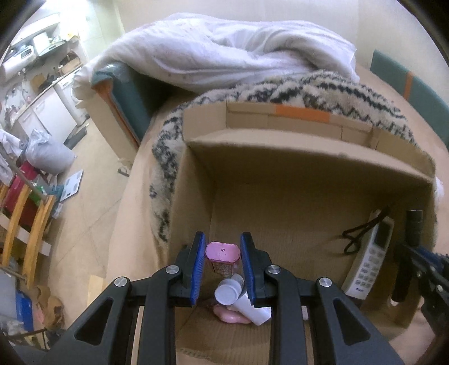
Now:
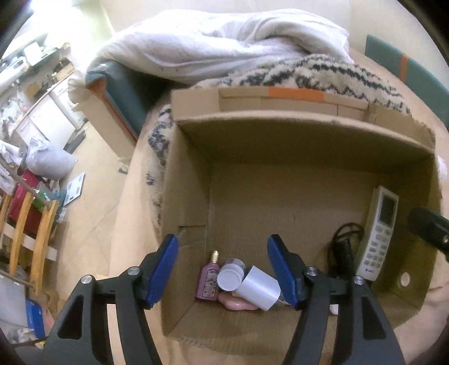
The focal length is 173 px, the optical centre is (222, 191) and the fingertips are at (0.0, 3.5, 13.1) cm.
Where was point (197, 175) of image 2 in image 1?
[202, 194]
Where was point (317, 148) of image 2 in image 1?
[321, 175]
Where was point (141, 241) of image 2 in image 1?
[141, 250]
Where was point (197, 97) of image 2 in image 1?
[207, 114]
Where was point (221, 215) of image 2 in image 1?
[222, 233]
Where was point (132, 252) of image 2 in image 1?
[131, 259]
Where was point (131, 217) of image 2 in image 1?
[131, 225]
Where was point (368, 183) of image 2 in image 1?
[366, 207]
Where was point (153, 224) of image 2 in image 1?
[153, 235]
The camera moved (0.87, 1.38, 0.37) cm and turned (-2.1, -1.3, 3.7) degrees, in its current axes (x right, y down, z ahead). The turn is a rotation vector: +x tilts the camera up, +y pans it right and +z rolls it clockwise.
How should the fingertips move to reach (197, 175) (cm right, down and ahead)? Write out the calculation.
Match in image 1: (202, 194)
Lens distortion: small
With the camera's turn undone = (202, 194) rotated by (2.1, 1.3, -3.7) degrees = (206, 189)
Parallax in y = 189 − 175 = 14 px
Pixels from centre = 189 − 191 = -2 px
Depth = (focal length × move down − pixels from centre × move ahead) / parallax = (173 × 1.38 − (-2) × 0.37) / 14 = (238.74 − (-0.74)) / 14 = 239.48 / 14 = 17.1 cm
Right of the camera = (x − centre x) × depth / focal length = (197 − 222) × 17.1 / 173 = -2.5 cm
Down from the camera = (y − centre y) × depth / focal length = (175 − 191) × 17.1 / 173 = -1.6 cm
From the fingertips = (right, down, depth) − fingertips = (-2.5, -1.6, 17.1) − (0.0, 3.5, 13.1) = (-2.5, -5.1, 4.0) cm
If I closed now, would that point be between the fingertips? no
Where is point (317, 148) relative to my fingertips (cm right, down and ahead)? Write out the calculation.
Match in image 1: (321, 175)
Lens distortion: too large to triangulate
Depth ≈ 14.6 cm
Right of the camera ≈ 9.2 cm
Down from the camera ≈ -4.1 cm
From the fingertips = (right, down, depth) − fingertips = (9.2, -4.1, 14.6) − (0.0, 3.5, 13.1) = (9.2, -7.6, 1.5) cm
If I closed now, would that point be between the fingertips? no
